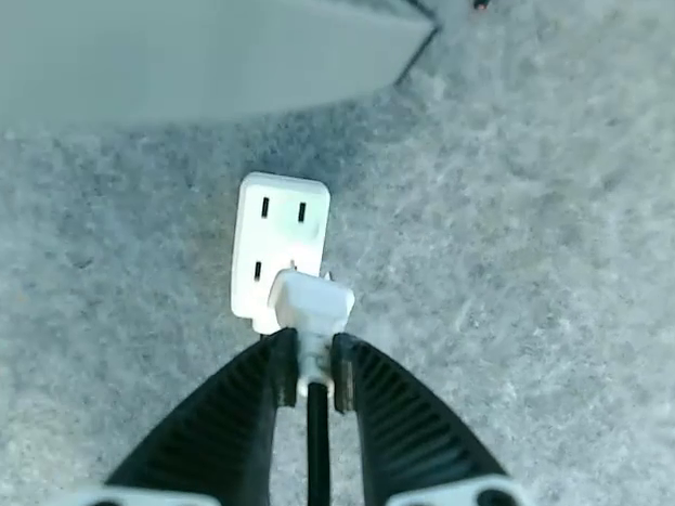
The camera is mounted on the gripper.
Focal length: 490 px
the depth at pixel (x=414, y=277), in millimeters? Reply in plain English.
Maybe 189 millimeters.
From this vantage point, how far off is the white outlet block at pixel (x=278, y=237), in millimeters? Reply in plain English.
Roughly 167 millimeters from the viewpoint.
Which has the larger depth value, pixel (x=443, y=160) or the white two-prong plug at pixel (x=308, y=306)? Reply in plain English.
Pixel (x=443, y=160), I'd say.
What depth does the camera see pixel (x=131, y=44) at, in millimeters? Reply in plain English.
It's roughly 161 millimeters from the lens.
Is it pixel (x=164, y=54) or pixel (x=311, y=352) that's farther from the camera? Reply in plain English.
Pixel (x=164, y=54), by depth.
how far is the white outlet block at pixel (x=278, y=237) from the white two-prong plug at pixel (x=308, y=306) in real life
(in millimeters) Reply in plain English.
About 35 millimeters apart.
Pixel (x=47, y=206): more than 300 millimeters from the lens or not?
no
